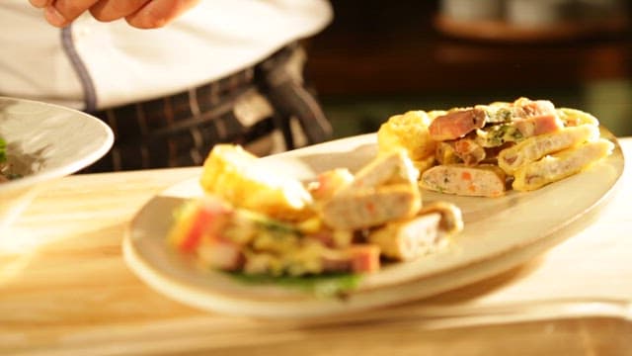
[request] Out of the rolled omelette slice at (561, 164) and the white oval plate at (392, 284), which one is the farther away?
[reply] The rolled omelette slice.
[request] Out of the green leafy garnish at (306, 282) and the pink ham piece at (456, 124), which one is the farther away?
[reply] The pink ham piece.
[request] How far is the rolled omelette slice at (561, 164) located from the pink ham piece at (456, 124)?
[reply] Approximately 77 millimetres.
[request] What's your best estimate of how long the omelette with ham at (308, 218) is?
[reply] Approximately 165 millimetres.
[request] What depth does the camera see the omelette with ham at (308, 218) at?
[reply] Approximately 889 millimetres.
